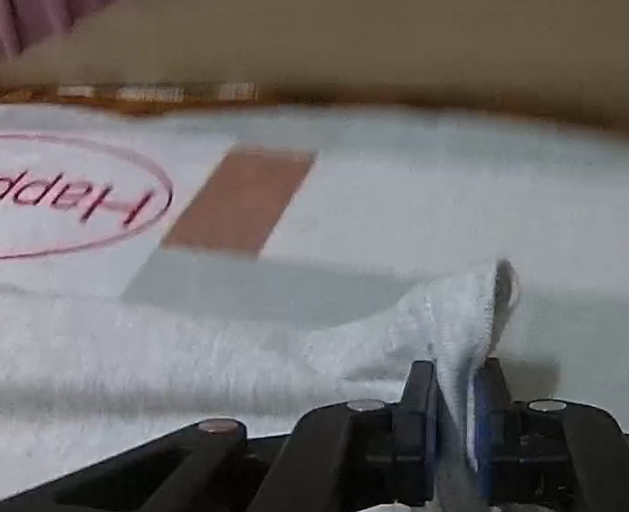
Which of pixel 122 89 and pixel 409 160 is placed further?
pixel 122 89

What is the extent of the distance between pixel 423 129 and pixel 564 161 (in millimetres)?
61

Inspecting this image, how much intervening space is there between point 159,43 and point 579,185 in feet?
0.75

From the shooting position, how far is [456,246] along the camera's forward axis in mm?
209

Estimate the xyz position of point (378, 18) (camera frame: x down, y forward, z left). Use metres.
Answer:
(-0.104, 0.285, -0.026)

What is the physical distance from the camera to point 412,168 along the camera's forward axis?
0.25 m

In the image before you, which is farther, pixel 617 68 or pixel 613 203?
pixel 617 68

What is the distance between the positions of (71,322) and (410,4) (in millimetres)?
187

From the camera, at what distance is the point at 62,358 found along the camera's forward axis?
7.31 inches

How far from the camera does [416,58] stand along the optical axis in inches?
11.52

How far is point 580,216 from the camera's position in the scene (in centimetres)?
20.6

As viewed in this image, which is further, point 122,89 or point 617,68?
point 122,89

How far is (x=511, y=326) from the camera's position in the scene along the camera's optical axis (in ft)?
0.59

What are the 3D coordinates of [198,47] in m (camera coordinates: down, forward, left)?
(-0.104, 0.332, 0.062)

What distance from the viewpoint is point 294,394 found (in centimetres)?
15.9

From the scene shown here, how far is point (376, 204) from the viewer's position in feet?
0.77

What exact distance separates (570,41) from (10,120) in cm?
31.7

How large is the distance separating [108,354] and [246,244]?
71 mm

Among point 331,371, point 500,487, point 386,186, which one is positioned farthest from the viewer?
point 386,186

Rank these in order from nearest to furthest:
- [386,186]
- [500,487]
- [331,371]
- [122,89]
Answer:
[500,487] → [331,371] → [386,186] → [122,89]

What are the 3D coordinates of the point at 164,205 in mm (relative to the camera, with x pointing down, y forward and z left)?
(-20, 266, 61)

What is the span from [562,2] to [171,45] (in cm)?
19.8

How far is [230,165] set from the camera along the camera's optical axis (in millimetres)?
278
